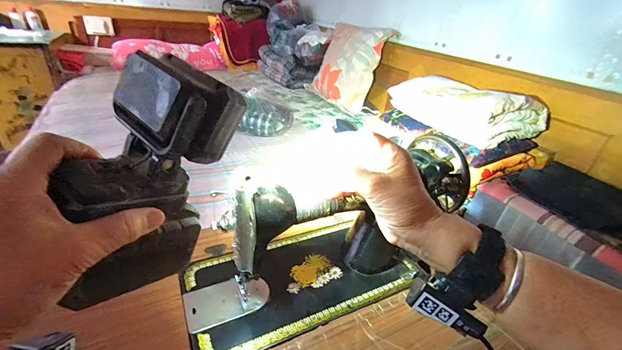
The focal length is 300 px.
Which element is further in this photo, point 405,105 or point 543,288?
point 405,105

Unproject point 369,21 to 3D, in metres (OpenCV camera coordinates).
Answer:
(0.334, -0.878, 1.707)

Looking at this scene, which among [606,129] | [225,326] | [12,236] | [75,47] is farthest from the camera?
[75,47]

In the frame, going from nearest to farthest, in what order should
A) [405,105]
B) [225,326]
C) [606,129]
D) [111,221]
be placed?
[111,221] < [225,326] < [606,129] < [405,105]

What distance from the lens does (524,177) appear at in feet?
2.89

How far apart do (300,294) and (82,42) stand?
7.827 ft

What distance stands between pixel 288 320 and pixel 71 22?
2503 millimetres

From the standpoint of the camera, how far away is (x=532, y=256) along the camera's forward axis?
10.60 inches

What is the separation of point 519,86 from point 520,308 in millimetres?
1063

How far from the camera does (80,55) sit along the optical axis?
1.87m

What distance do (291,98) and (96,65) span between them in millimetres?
1255

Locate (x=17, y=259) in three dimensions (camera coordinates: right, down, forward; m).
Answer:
(-0.164, 0.047, 0.167)

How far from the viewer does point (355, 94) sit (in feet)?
5.27

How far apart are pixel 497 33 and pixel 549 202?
25.37 inches

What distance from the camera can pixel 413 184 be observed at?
0.29m

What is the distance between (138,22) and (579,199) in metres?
2.62

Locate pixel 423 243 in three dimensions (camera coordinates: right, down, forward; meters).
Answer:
(0.107, 0.066, 0.286)

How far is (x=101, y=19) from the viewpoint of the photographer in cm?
198.4

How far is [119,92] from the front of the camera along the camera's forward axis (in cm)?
23.1

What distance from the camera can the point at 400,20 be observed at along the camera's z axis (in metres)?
1.52

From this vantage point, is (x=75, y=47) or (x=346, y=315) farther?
(x=75, y=47)

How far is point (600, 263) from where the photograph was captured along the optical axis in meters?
0.68

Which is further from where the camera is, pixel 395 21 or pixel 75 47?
pixel 75 47
